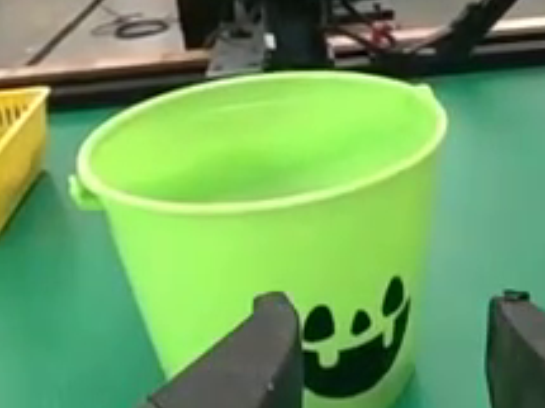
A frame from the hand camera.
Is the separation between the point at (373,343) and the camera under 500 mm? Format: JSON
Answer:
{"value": true}
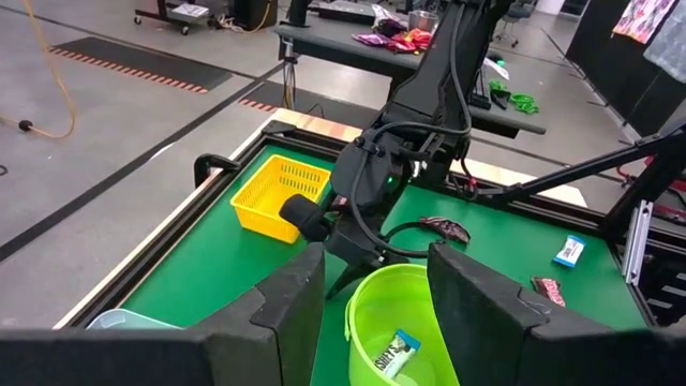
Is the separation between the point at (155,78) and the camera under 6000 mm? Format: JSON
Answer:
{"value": true}
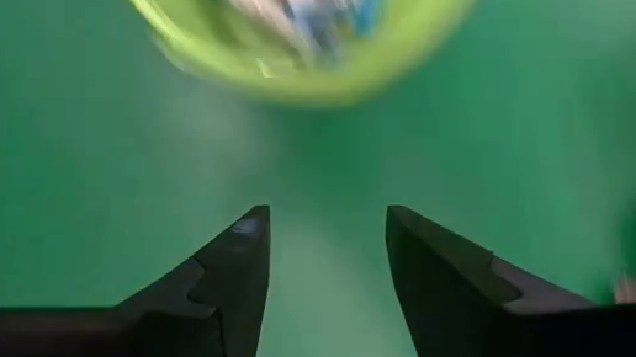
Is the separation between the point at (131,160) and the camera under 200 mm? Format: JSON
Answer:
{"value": false}
